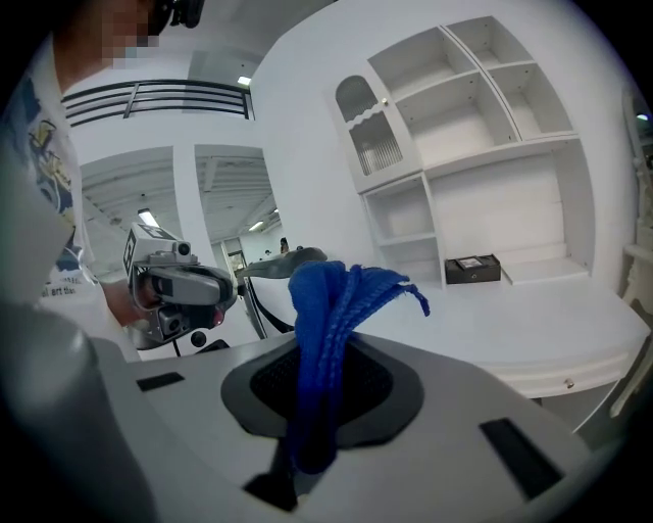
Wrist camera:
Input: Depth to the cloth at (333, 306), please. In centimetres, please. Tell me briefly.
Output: From the viewpoint of this photo, the cloth at (333, 306) is 9.8 centimetres away.
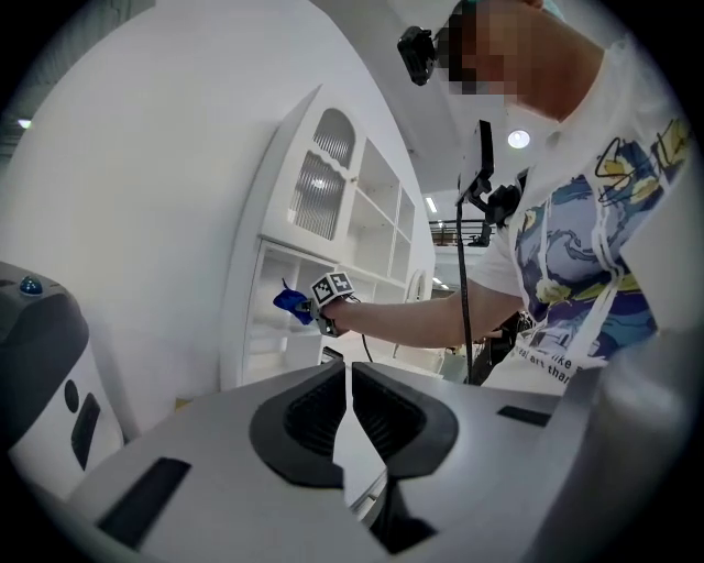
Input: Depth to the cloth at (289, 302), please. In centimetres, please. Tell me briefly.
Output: From the viewpoint of this photo, the cloth at (289, 302) is 49.0 centimetres away.
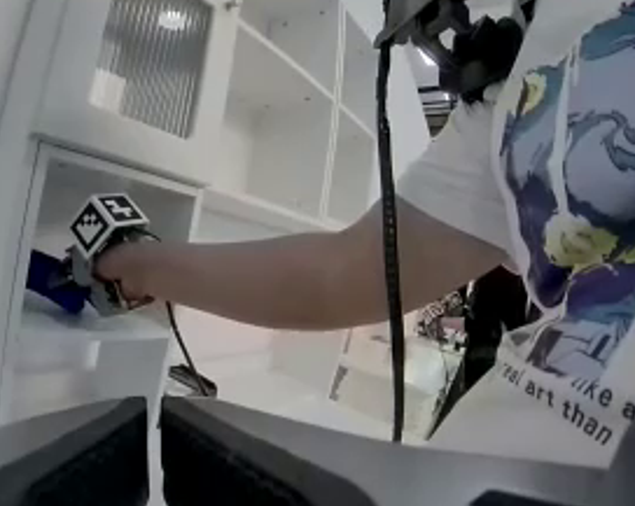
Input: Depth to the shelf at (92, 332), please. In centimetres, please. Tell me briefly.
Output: From the viewpoint of this photo, the shelf at (92, 332) is 41.8 centimetres away.
